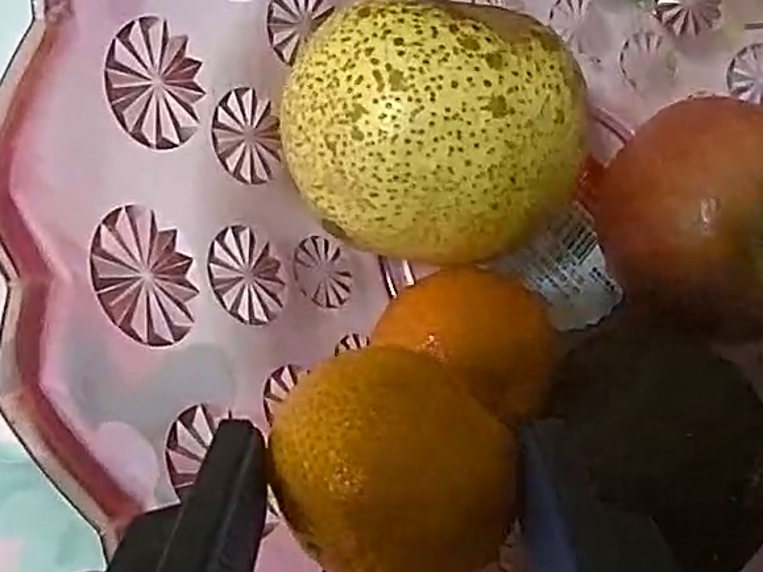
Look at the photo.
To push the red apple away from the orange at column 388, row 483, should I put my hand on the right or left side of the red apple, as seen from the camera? Left.
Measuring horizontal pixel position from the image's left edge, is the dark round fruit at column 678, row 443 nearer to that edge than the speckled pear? No.
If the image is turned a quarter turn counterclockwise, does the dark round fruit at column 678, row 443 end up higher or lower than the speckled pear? Higher.
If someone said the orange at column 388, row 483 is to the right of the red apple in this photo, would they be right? No.
